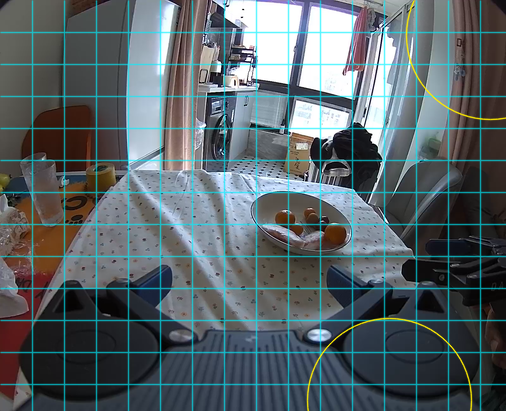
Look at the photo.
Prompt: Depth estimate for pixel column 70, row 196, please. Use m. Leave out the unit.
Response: 0.466

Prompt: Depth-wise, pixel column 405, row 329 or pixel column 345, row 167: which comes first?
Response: pixel column 405, row 329

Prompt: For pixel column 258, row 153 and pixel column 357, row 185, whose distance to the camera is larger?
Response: pixel column 258, row 153

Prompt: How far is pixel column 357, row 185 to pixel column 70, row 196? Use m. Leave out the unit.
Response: 1.400

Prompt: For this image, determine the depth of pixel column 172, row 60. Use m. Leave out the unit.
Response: 1.035

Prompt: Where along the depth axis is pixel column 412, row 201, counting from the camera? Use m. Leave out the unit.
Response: 1.103

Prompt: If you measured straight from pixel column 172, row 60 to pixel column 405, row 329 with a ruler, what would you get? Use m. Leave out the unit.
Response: 1.386

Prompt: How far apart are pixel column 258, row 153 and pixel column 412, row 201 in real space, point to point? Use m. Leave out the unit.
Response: 2.224

